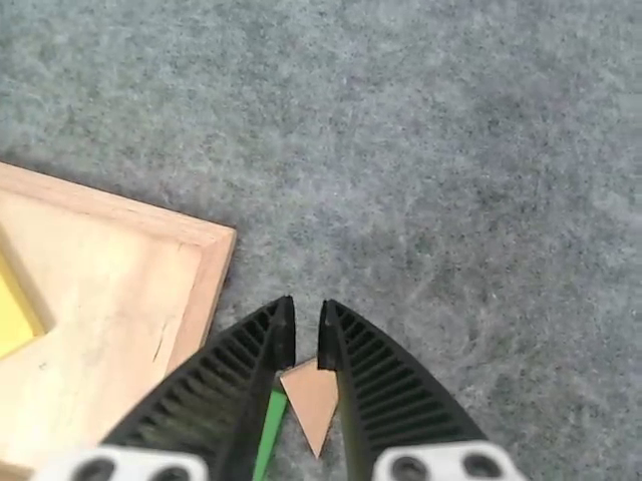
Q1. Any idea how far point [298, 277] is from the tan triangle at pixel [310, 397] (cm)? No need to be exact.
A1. about 5 centimeters

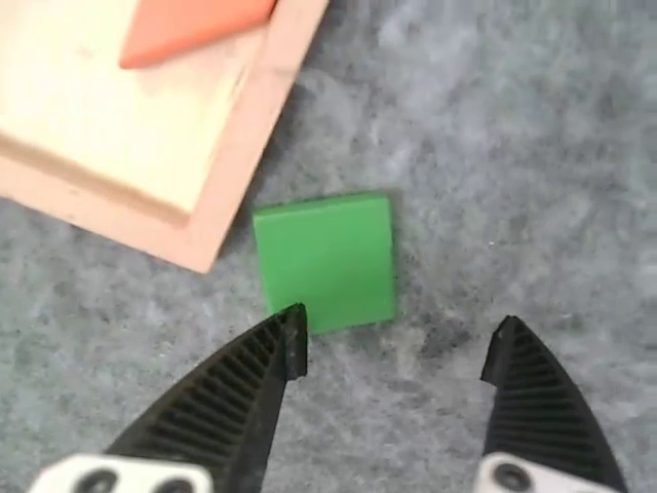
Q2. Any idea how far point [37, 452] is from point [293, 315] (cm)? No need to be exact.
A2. about 10 centimeters

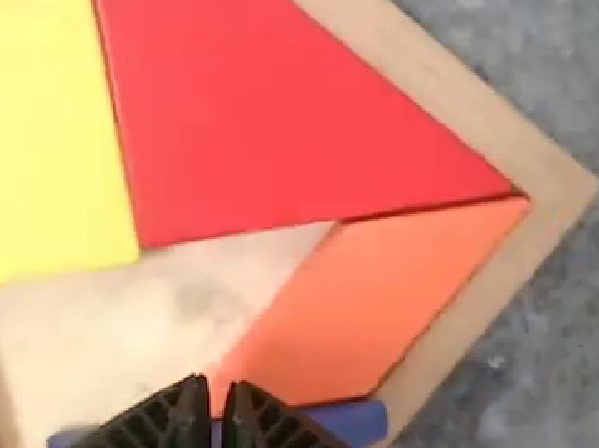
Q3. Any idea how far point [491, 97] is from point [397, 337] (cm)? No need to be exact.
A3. about 5 centimeters

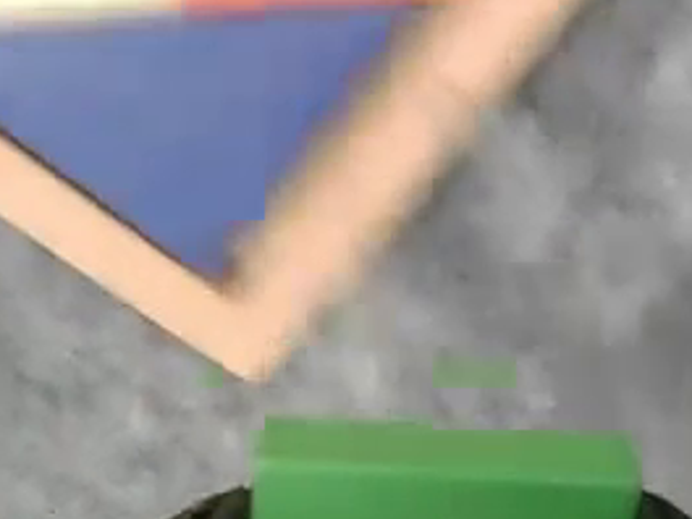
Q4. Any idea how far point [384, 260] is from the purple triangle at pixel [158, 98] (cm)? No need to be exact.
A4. about 4 centimeters

